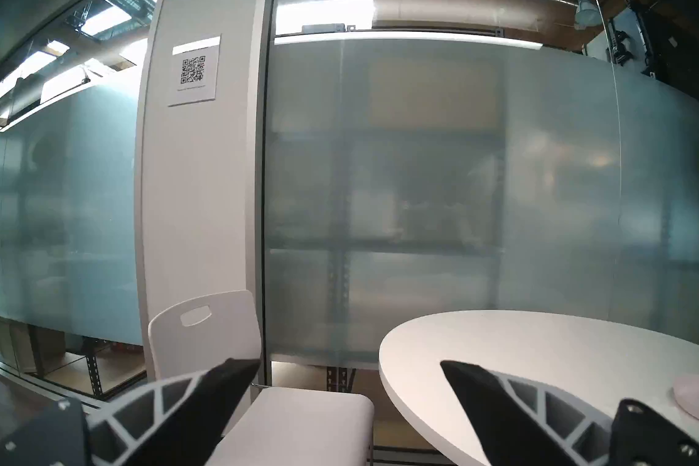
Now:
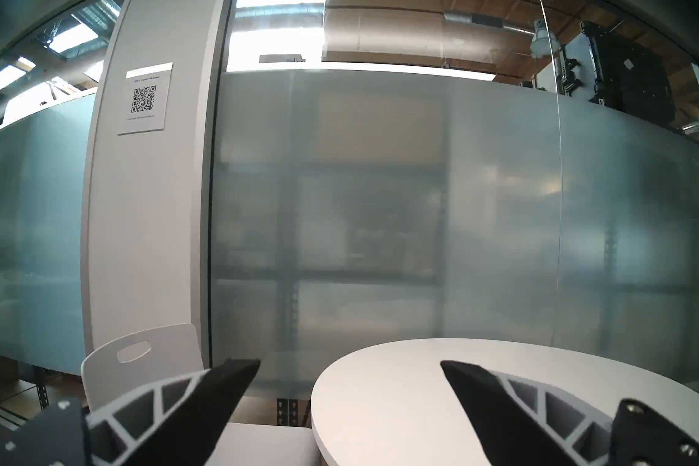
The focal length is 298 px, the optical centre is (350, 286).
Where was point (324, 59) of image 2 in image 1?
[375, 27]
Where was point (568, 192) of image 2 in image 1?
[624, 166]
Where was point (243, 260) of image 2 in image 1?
[295, 231]
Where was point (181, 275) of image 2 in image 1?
[236, 245]
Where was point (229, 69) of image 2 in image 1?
[278, 40]
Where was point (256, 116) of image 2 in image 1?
[306, 85]
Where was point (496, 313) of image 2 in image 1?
[552, 287]
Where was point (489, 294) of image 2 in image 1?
[545, 267]
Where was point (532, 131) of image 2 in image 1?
[588, 100]
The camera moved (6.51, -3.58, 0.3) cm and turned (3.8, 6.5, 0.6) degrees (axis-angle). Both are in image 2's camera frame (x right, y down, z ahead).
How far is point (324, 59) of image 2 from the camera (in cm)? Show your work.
In image 1: (375, 27)
Lens distortion: too large to triangulate
Depth ≈ 109.7 cm
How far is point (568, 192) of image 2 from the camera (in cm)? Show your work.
In image 1: (624, 166)
Lens distortion: too large to triangulate
Depth ≈ 107.9 cm
